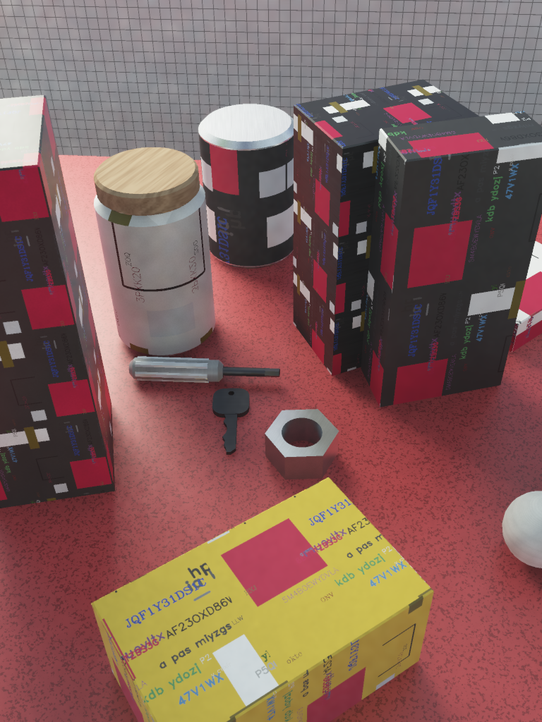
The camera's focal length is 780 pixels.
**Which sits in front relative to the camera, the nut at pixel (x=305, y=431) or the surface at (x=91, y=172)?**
The nut at pixel (x=305, y=431)

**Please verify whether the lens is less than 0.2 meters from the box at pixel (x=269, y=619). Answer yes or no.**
No

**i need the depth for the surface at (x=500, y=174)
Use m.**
0.41 meters

